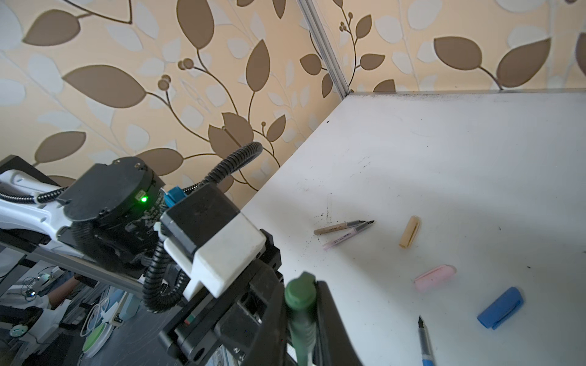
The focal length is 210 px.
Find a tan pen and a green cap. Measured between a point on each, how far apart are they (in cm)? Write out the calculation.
Tan pen: at (351, 224), depth ≈ 44.0 cm
Green cap: at (300, 290), depth ≈ 7.8 cm
Difference across the image ≈ 12.1 cm
Depth difference = 44.0 − 7.8 = 36.2 cm
Distance = √(difference across the image² + depth difference²) = √(12.1² + 36.2²) = 38.2 cm
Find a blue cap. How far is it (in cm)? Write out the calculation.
Position in the image: (509, 301)
Edge pixels: (483, 325), (520, 293)
Size in pixels = √((520 − 483)² + (325 − 293)²) = 49 px
True size ≈ 5.8 cm
Distance = focal length × true size ÷ size in pixels = 210 × 5.8 ÷ 49 = 24.9 cm
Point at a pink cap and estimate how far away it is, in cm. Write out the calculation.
Position in the image: (440, 273)
Edge pixels: (415, 287), (453, 266)
Size in pixels = √((453 − 415)² + (287 − 266)²) = 43 px
True size ≈ 6.1 cm
Distance = focal length × true size ÷ size in pixels = 210 × 6.1 ÷ 43 = 29.8 cm
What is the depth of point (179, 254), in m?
0.118
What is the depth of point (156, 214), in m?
0.163
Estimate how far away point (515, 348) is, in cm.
23.0
